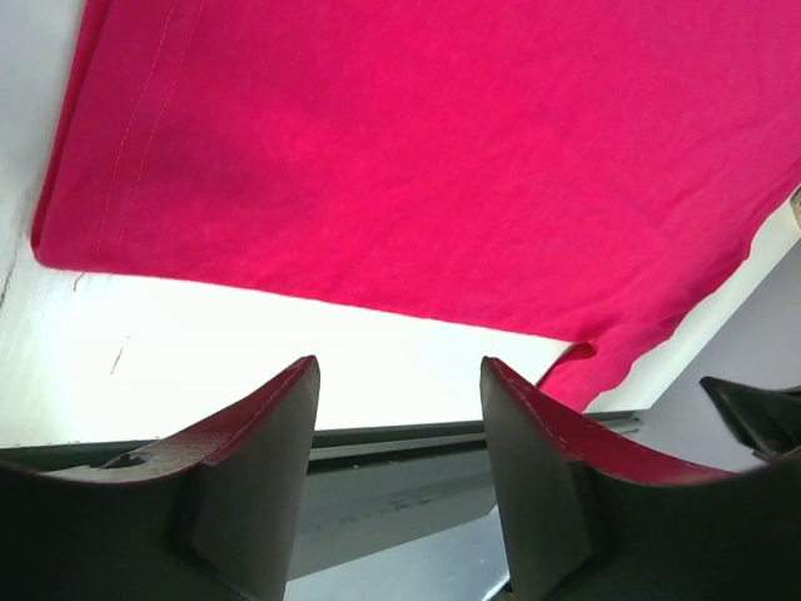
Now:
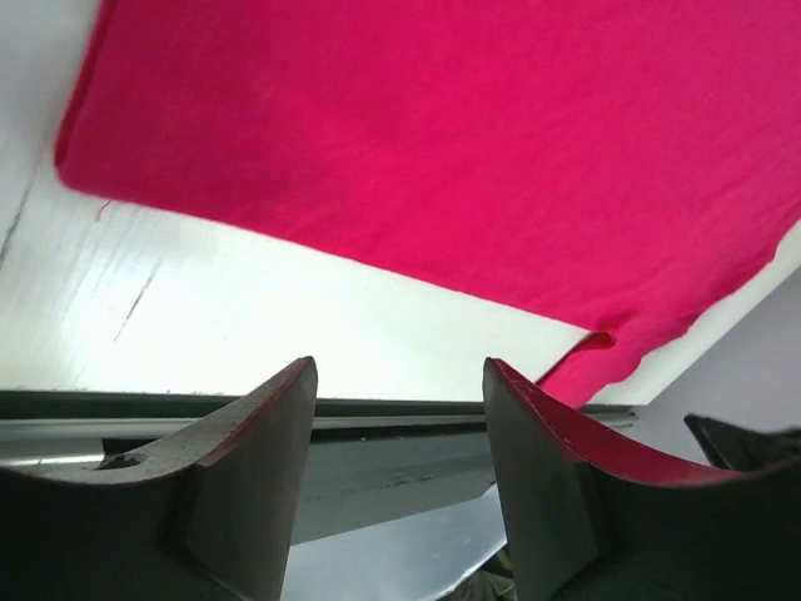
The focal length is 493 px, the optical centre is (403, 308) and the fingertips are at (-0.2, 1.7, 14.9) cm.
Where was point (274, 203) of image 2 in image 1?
[235, 258]
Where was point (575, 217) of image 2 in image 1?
[532, 239]
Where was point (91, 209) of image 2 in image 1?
[69, 281]
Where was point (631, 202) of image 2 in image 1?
[587, 219]
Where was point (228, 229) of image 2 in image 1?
[195, 285]
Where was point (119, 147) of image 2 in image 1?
[87, 227]
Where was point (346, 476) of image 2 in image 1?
[343, 504]
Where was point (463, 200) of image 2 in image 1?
[418, 236]
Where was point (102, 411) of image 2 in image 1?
[98, 459]
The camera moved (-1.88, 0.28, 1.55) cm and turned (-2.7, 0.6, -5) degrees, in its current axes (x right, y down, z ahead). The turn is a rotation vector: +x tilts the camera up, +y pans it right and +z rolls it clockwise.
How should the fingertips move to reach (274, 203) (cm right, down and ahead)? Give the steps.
Match in image 1: (235, 258)
Lens distortion: small
Corrected for the turn = (235, 258) rotated by (2.7, -0.6, 5) degrees = (234, 219)
Shift in x = 234 - 274 = -40 px
Pixels from centre = 234 - 403 = -169 px
Depth = (focal length * move right - pixels from centre * move ahead) / shift = (493 * (-1.88) - (-169) * 1.55) / (-40) = (-926.84 - (-261.95)) / (-40) = -664.89 / (-40) = 16.6 cm
Right of the camera = (x - centre x) * depth / focal length = (274 - 403) * 16.6 / 493 = -4.3 cm
Down from the camera = (y - centre y) * depth / focal length = (203 - 308) * 16.6 / 493 = -3.5 cm
Offset = (right, down, depth) - fingertips = (-4.3, -3.5, 16.6) - (-0.2, 1.7, 14.9) = (-4.1, -5.2, 1.7) cm
Between the fingers? no
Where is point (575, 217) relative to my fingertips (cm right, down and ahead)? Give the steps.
Match in image 1: (532, 239)
Lens distortion: small
Corrected for the turn = (532, 239) rotated by (2.7, -0.6, 5) degrees = (534, 227)
Shift in x = 534 - 575 = -41 px
Pixels from centre = 534 - 403 = 131 px
Depth = (focal length * move right - pixels from centre * move ahead) / shift = (493 * (-1.88) - 131 * 1.55) / (-41) = (-926.84 - 203.05) / (-41) = -1129.89 / (-41) = 27.6 cm
Right of the camera = (x - centre x) * depth / focal length = (575 - 403) * 27.6 / 493 = 9.6 cm
Down from the camera = (y - centre y) * depth / focal length = (217 - 308) * 27.6 / 493 = -5.1 cm
Offset = (right, down, depth) - fingertips = (9.6, -5.1, 27.6) - (-0.2, 1.7, 14.9) = (9.8, -6.8, 12.7) cm
Between the fingers? no
